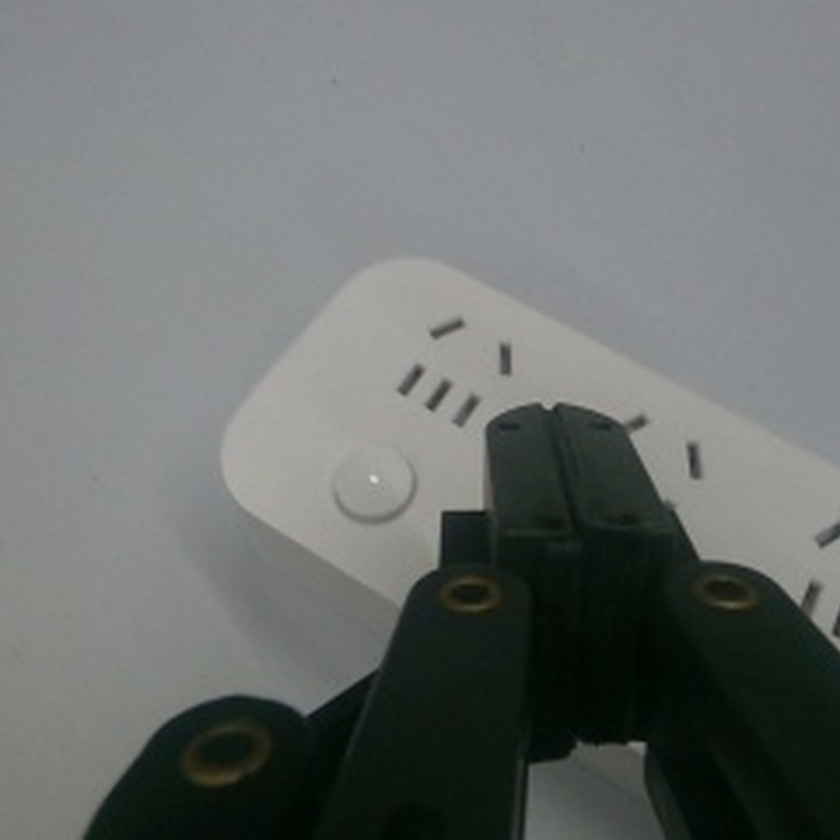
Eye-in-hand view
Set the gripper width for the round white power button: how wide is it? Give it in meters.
0.014

